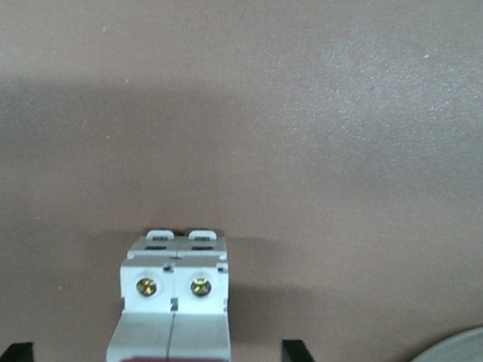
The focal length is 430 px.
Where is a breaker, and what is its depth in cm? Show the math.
Location: (169, 352)
Endpoints: (110, 342), (229, 342)
Span in the image = 229 - 110 = 119 px
Real span ≈ 3.5 cm
Depth = focal length · real span / span in the image = 430 · 3.5 / 119 = 12.6 cm
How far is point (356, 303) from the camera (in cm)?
18.0
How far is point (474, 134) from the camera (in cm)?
16.4
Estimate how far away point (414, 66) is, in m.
0.161
